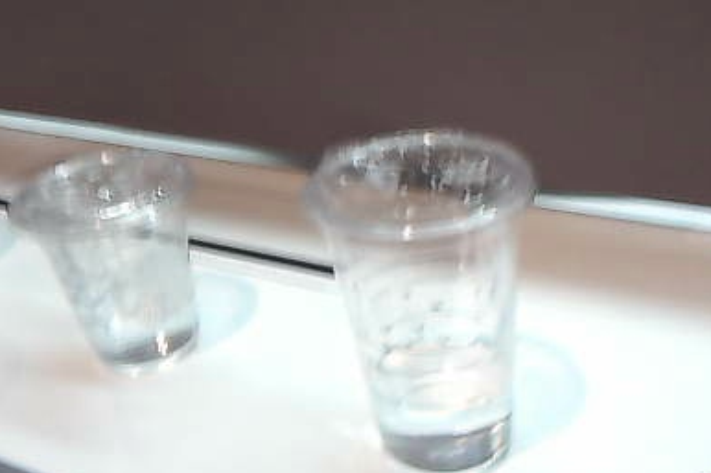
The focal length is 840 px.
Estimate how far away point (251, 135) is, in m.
0.726
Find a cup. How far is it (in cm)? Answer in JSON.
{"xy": [415, 210], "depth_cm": 32.9}
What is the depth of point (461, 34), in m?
0.584
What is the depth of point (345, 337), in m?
0.502
